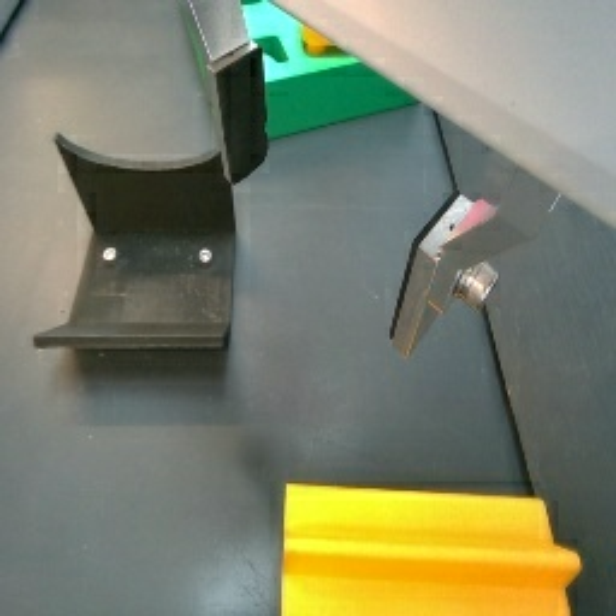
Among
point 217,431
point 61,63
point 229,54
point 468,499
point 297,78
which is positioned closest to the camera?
point 229,54

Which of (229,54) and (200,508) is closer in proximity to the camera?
(229,54)

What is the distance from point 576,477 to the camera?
0.745ft

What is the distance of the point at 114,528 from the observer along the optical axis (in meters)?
0.227

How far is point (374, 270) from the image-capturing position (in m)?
0.320

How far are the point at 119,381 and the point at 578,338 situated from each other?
315 mm

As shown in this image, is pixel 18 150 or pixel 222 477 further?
pixel 18 150

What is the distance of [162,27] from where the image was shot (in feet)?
1.504

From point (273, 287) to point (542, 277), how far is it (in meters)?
0.204

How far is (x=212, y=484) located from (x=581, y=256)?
0.906ft

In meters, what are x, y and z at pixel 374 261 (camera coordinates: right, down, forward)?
(0.063, -0.030, 0.325)

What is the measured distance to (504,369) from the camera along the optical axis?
0.277 metres

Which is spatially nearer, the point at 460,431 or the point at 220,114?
the point at 220,114

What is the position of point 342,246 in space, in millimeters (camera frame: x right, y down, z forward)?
(37, -40, 329)

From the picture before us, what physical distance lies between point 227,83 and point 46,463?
21.8 cm

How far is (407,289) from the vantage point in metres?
0.127

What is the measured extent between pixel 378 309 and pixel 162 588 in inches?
8.18

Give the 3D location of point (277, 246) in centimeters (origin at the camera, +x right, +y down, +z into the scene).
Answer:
(-2.0, -4.0, 32.5)

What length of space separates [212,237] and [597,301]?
0.923 feet

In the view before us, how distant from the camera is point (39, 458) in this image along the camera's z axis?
24.1 cm

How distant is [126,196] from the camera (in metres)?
0.291

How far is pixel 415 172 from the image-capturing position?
1.230ft

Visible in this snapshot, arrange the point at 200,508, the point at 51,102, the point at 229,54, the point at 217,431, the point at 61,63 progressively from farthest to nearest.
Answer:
the point at 61,63 > the point at 51,102 > the point at 217,431 > the point at 200,508 > the point at 229,54
